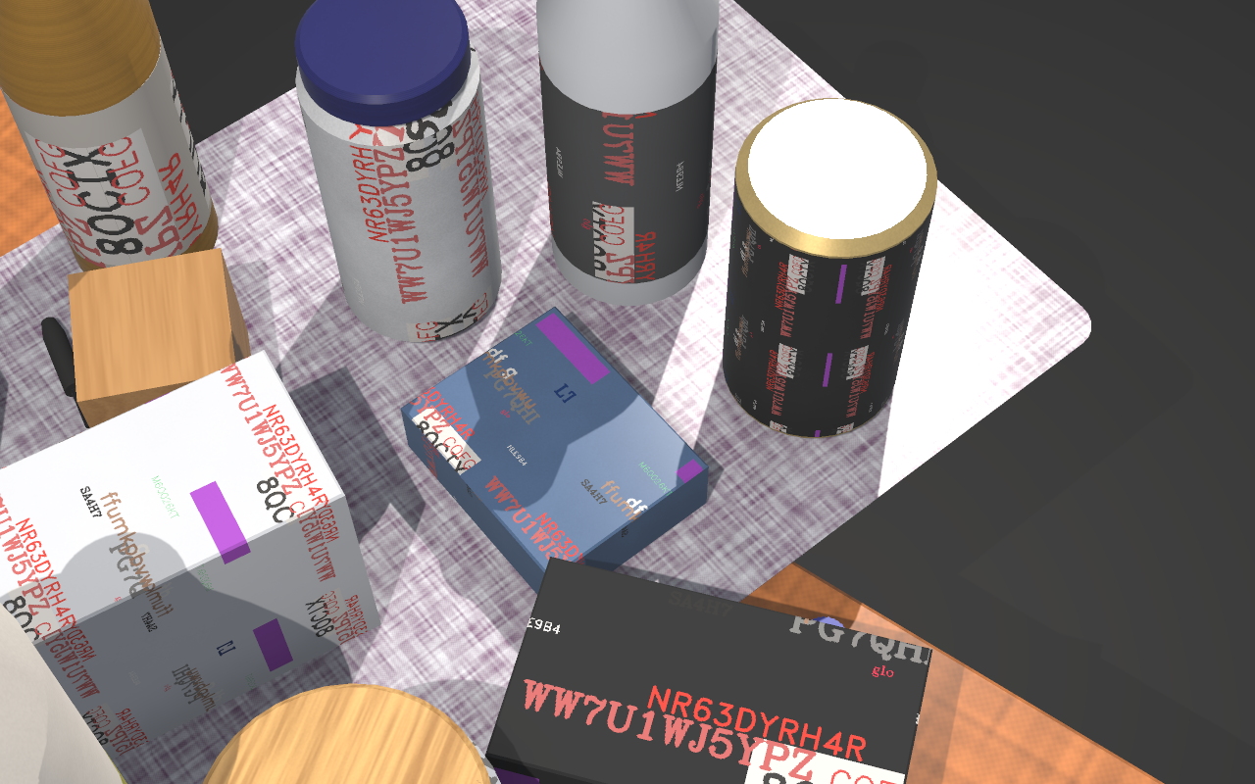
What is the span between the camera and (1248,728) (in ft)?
4.423

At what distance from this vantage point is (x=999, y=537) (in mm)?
1431

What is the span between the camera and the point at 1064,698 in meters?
1.361

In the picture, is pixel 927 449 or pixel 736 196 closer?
pixel 736 196

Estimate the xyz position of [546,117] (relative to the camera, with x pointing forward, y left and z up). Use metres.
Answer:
(0.661, 0.029, 0.098)

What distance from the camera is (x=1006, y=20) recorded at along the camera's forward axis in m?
1.712

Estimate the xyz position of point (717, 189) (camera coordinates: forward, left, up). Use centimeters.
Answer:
(75.5, -3.6, 8.2)

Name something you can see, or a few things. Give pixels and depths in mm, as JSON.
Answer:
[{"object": "can", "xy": [824, 264], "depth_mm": 596}, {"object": "jar", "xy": [401, 162], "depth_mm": 618}]

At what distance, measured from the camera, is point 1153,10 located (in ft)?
5.636

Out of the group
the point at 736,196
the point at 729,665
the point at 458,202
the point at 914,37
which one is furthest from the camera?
the point at 914,37

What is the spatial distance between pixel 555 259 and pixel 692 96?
0.403 ft

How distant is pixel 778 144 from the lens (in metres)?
0.611

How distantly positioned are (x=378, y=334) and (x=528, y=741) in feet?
0.716

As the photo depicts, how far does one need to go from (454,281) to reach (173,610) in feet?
0.566

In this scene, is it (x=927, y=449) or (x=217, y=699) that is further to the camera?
(x=927, y=449)

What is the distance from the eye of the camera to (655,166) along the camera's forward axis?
2.146 feet

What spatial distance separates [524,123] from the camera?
0.774 m

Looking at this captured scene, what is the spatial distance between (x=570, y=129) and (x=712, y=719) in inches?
8.44
